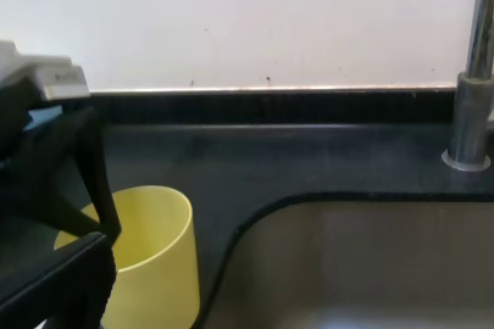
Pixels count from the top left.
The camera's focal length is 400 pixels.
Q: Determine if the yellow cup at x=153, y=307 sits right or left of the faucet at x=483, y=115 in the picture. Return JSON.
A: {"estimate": "left"}
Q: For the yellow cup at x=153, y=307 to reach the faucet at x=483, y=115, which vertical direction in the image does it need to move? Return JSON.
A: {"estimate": "up"}
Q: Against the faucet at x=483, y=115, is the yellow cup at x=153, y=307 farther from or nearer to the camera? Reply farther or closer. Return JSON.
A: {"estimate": "closer"}
